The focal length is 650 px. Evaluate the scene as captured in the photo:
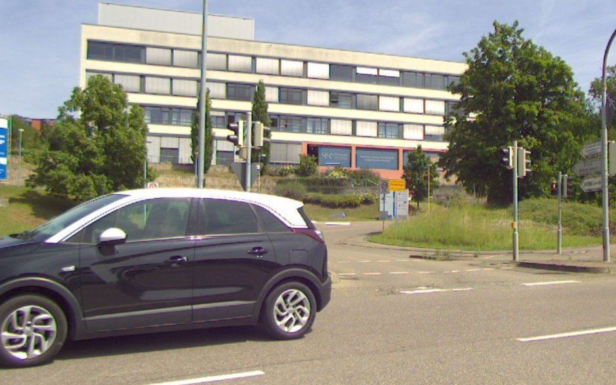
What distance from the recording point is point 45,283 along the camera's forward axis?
580 centimetres

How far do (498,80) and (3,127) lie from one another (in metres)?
33.9

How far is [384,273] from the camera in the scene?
1345 centimetres

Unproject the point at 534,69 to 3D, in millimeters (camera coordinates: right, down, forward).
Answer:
(16094, -8350, 45322)

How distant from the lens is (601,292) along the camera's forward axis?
417 inches

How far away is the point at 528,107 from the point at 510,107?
4.28 feet

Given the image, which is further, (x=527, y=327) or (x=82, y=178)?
(x=82, y=178)

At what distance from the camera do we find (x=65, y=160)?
4414 cm

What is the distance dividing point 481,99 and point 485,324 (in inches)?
1440

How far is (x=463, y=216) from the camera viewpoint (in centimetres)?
3312

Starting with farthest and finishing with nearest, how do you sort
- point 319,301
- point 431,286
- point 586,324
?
point 431,286 > point 586,324 > point 319,301

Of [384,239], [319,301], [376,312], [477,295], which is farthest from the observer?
[384,239]

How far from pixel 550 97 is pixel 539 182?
5590 mm

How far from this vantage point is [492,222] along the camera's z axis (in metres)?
30.8

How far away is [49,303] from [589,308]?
701 cm

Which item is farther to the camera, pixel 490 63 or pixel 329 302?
pixel 490 63

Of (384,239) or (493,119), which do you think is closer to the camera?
(384,239)

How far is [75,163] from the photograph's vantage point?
4852 cm

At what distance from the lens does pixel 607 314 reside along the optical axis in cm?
850

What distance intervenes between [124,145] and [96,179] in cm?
308

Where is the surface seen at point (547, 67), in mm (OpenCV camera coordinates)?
(15850, -7960, 42198)

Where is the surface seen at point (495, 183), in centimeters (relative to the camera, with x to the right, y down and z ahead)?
(1304, -61, 4438)

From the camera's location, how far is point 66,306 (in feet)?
19.4
